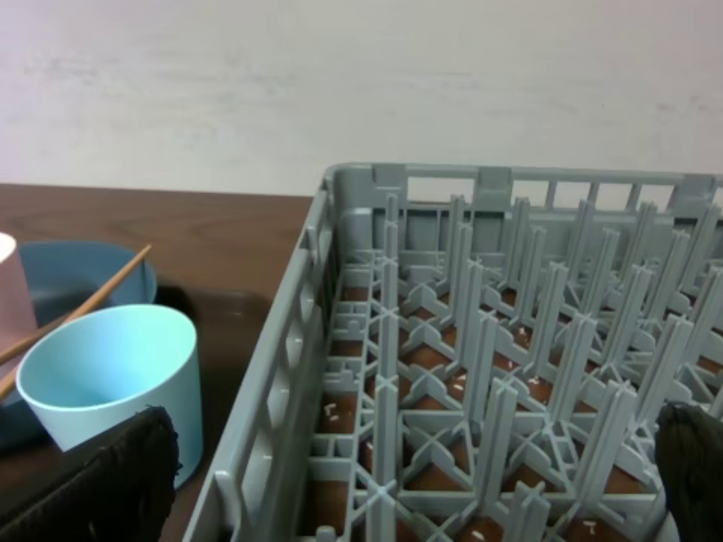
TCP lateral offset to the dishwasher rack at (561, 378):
9 cm to the right.
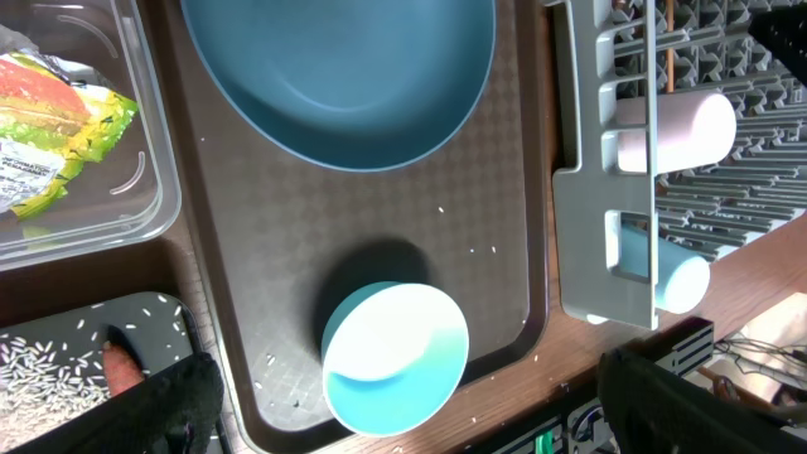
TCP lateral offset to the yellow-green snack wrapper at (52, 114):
17 cm to the left.
